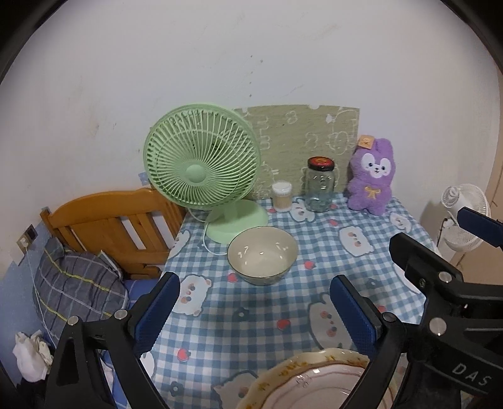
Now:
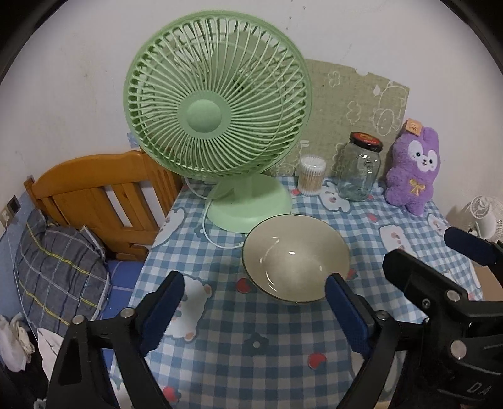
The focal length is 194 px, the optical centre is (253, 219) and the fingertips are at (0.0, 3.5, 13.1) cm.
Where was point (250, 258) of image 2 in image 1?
[233, 259]
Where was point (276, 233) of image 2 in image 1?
[248, 241]
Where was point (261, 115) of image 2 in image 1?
[230, 166]
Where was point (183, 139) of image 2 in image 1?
[185, 186]
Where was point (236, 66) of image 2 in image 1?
[210, 140]
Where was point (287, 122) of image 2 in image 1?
[246, 169]
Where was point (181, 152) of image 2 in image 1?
[184, 194]
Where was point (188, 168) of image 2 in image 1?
[189, 203]
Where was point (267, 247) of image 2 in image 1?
[243, 251]
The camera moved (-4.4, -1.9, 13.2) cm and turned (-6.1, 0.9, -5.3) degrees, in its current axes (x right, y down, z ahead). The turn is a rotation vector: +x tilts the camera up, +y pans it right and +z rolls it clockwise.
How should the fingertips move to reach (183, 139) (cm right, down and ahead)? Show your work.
Same point in image 1: (185, 186)
Lens distortion: too large to triangulate
Depth ≈ 17.8 cm
Right of the camera ≈ -7.2 cm
Down from the camera ≈ -8.3 cm
From the fingertips = (right, down, depth) − fingertips = (-7.2, -8.3, 17.8) − (0.0, 3.5, 13.1) = (-7.2, -11.8, 4.7) cm
Between the fingers? no
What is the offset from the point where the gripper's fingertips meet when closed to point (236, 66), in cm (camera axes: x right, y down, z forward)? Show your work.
Same point in image 1: (210, 140)
Lens distortion: too large to triangulate
Depth ≈ 12.6 cm
Right of the camera ≈ -1.5 cm
Down from the camera ≈ -13.1 cm
From the fingertips = (right, down, depth) − fingertips = (-1.5, -13.1, 12.6) − (0.0, 3.5, 13.1) = (-1.5, -16.6, -0.5) cm
Between the fingers? no
